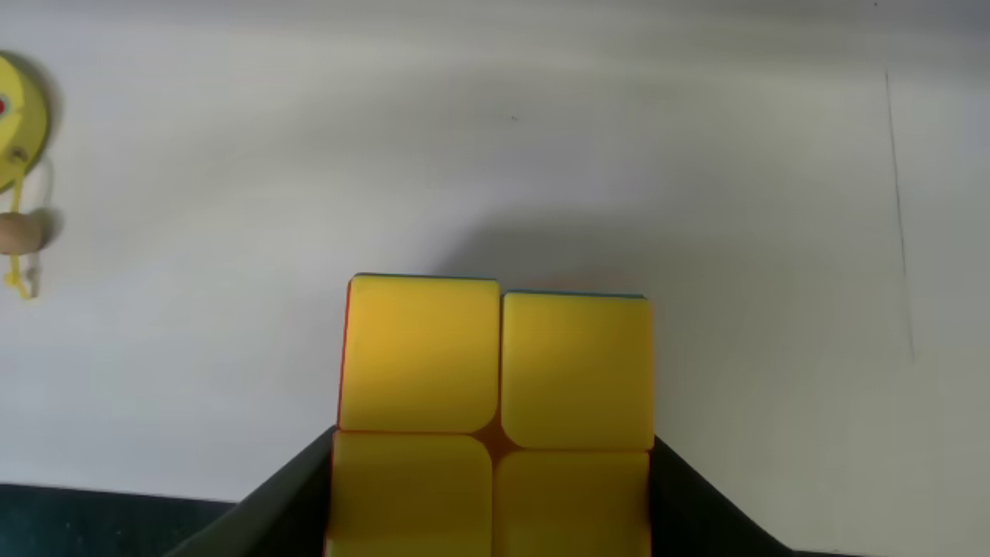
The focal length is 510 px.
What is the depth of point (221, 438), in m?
0.191
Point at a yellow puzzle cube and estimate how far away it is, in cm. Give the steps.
Pixel: (410, 489)
Endpoints: (331, 494), (491, 494)
Span in the image = 491 − 331 = 160 px
True span ≈ 2.5 cm
Depth = focal length × true span / span in the image = 510 × 2.5 / 160 = 8.0 cm
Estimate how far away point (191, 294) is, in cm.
19.3
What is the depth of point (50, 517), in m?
0.209
